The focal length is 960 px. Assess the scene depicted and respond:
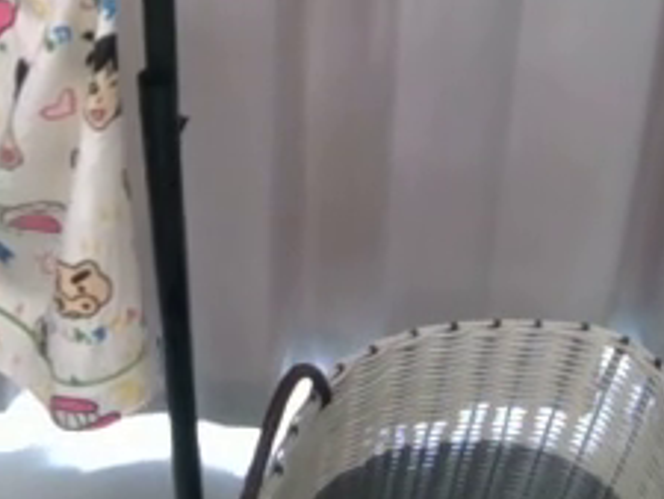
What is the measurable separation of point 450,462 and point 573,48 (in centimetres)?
51.6

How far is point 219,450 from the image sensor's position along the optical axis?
1.310 m

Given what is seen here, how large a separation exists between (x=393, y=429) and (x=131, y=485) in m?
0.504

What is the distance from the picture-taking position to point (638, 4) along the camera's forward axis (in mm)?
1119

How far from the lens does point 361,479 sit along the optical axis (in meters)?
0.914

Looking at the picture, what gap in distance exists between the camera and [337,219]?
1.257 m

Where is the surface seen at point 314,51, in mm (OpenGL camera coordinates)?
(-22, 230, -1093)

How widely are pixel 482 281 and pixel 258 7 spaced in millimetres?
533

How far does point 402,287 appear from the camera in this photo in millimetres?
1346

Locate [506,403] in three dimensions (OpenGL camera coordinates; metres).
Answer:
(0.165, -0.146, -0.941)

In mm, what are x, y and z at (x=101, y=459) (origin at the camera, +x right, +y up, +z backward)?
(-312, -282, -1282)

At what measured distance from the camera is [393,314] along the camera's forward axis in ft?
4.496

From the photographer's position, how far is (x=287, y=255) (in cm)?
126.5

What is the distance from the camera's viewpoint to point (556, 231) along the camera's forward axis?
1328 mm

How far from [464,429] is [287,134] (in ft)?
1.363

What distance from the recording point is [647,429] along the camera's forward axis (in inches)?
35.23
